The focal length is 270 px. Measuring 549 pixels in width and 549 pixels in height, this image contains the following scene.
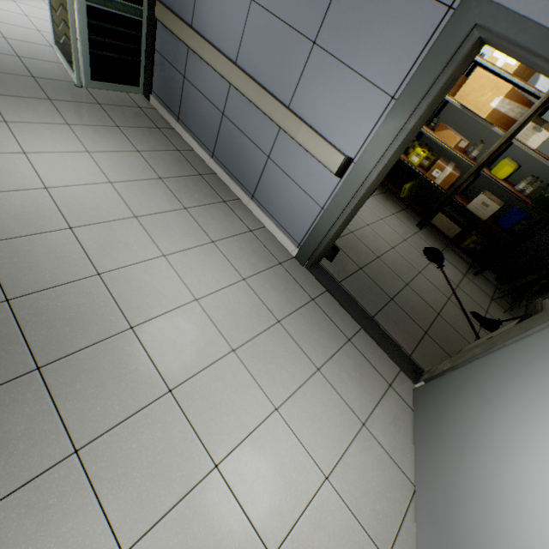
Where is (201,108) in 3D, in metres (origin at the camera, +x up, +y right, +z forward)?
(1.99, -0.88, 3.28)

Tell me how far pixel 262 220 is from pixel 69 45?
3.16 m

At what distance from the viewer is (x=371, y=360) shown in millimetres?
2484

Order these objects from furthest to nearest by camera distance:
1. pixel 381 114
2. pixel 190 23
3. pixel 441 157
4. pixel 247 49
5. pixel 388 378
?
1. pixel 441 157
2. pixel 190 23
3. pixel 247 49
4. pixel 388 378
5. pixel 381 114

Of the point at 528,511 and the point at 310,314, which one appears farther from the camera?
the point at 310,314

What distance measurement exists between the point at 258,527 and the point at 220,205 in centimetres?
271

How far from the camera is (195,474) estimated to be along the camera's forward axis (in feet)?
4.86

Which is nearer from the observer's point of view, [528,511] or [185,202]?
[528,511]

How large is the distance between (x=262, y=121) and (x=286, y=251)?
4.34 feet

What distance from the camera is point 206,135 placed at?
3.37 meters

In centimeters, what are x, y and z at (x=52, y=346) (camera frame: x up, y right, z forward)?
(-42, -129, 160)

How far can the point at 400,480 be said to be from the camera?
1.89 meters

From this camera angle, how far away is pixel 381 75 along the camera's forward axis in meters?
1.92

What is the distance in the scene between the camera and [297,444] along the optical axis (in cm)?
178

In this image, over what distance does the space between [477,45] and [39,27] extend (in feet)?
18.9

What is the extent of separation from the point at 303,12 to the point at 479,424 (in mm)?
3181

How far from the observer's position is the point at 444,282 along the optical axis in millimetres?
3969

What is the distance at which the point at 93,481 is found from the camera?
131 cm

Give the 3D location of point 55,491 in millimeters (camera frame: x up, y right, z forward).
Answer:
(-986, -997, 1249)

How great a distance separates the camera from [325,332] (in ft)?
8.14

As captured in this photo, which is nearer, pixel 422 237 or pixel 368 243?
pixel 368 243

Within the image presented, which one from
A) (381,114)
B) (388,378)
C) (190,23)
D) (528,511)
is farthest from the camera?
(190,23)

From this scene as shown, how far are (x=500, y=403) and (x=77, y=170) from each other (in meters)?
3.75
